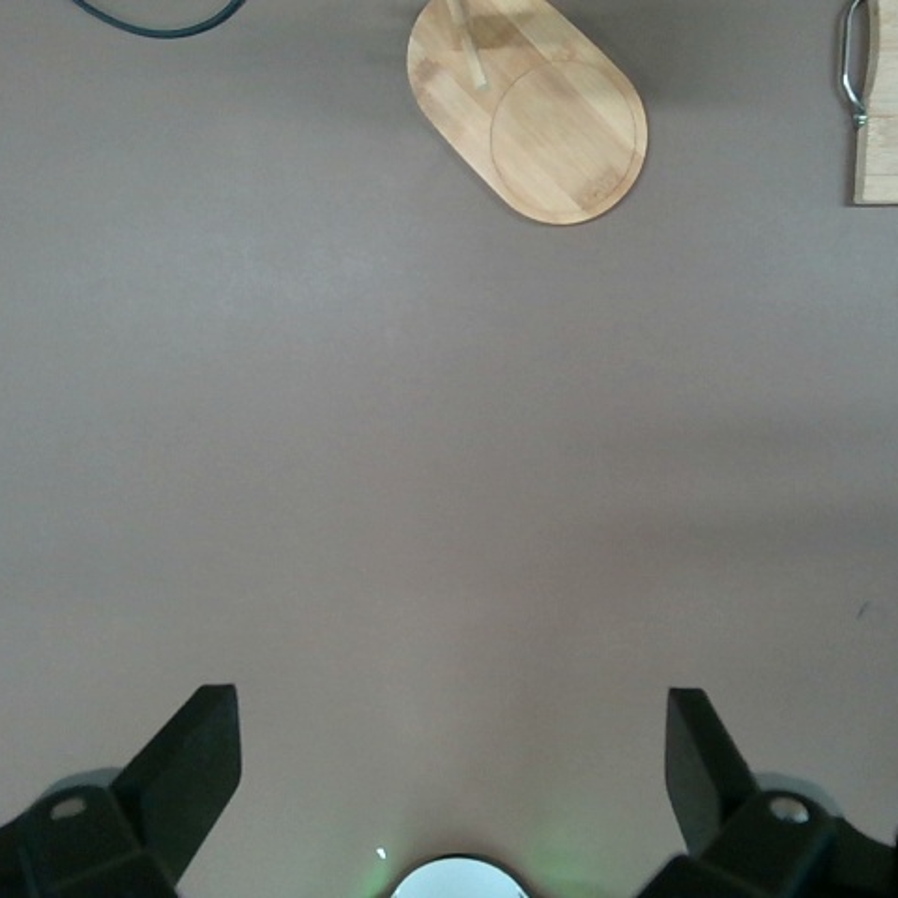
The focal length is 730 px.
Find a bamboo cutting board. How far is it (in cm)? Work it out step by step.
Position in the image: (552, 131)
Opposite edges: (465, 160), (586, 39)
Size in the image = sqrt((586 - 465)^2 + (160 - 39)^2) = 171 px
Real size ≈ 13.5 cm
Distance = focal length * real size / size in the image = 730 * 13.5 / 171 = 57.6 cm
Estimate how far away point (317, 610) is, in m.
0.679
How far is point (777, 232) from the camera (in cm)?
61.2
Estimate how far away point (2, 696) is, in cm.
70.2
